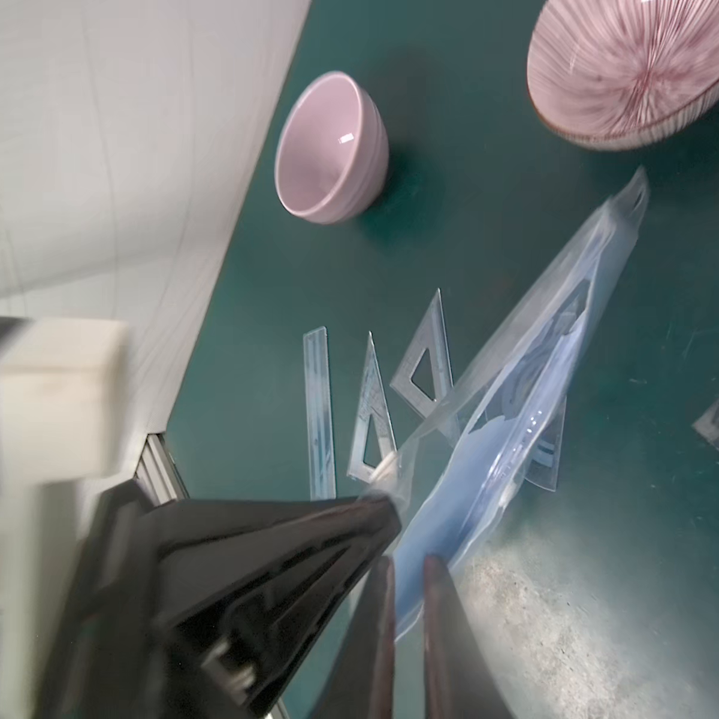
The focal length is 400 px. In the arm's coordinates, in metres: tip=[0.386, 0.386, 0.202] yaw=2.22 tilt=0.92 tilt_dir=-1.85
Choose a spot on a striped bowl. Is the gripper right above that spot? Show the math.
Striped bowl: pixel (633, 66)
Going straight down, the gripper lands at: (599, 505)
Offset right in the picture ≈ 0.048 m
Offset up in the picture ≈ 0.235 m
Picture right, in the arm's axes = (cos(yaw), sin(yaw)) = (cos(2.22), sin(2.22)) = (-0.605, 0.797)
Picture up, in the arm's axes = (-sin(yaw), cos(yaw)) = (-0.797, -0.605)
Move = offset right × picture right + offset up × picture up = 0.048 × (-0.605, 0.797) + 0.235 × (-0.797, -0.605) = (-0.216, -0.104) m
Target = tip + move = (0.386, 0.386) + (-0.216, -0.104) = (0.170, 0.282) m
Length of the move = √((-0.216)² + (-0.104)²) = 0.240 m
Lined up (within 0.02 m)? 0.240 ≥ 0.02, so no
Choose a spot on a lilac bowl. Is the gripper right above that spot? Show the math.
Lilac bowl: pixel (334, 138)
Going straight down, the gripper lands at: (599, 505)
Offset right in the picture ≈ -0.193 m
Offset up in the picture ≈ 0.296 m
Picture right, in the arm's axes = (cos(yaw), sin(yaw)) = (cos(2.22), sin(2.22)) = (-0.605, 0.797)
Picture up, in the arm's axes = (-sin(yaw), cos(yaw)) = (-0.797, -0.605)
Move = offset right × picture right + offset up × picture up = -0.193 × (-0.605, 0.797) + 0.296 × (-0.797, -0.605) = (-0.119, -0.333) m
Target = tip + move = (0.386, 0.386) + (-0.119, -0.333) = (0.267, 0.053) m
Length of the move = √((-0.119)² + (-0.333)²) = 0.354 m
Lined up (within 0.02 m)? 0.354 ≥ 0.02, so no
